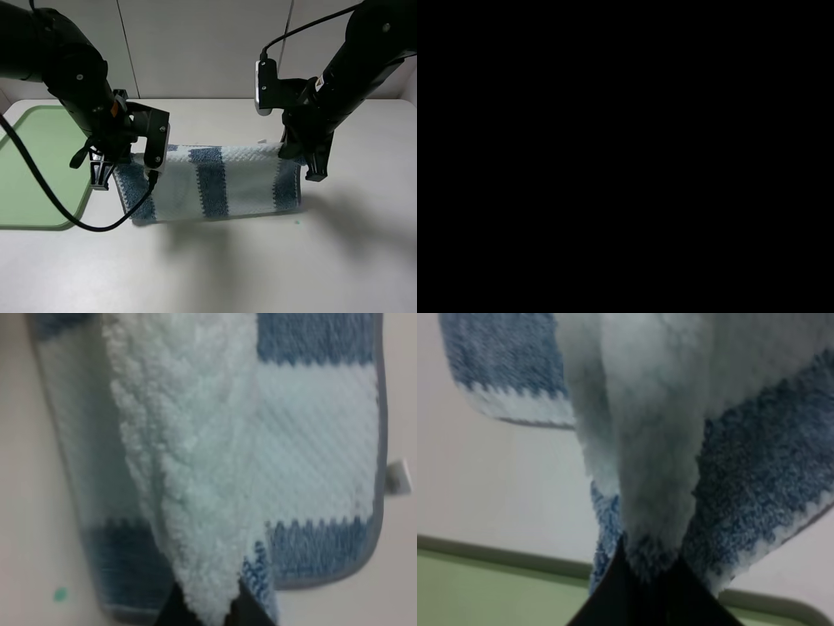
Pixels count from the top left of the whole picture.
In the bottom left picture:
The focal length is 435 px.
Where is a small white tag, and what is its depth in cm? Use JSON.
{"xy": [399, 475], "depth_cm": 24.6}
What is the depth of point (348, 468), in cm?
24.9
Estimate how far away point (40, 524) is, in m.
0.234
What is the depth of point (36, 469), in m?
0.225
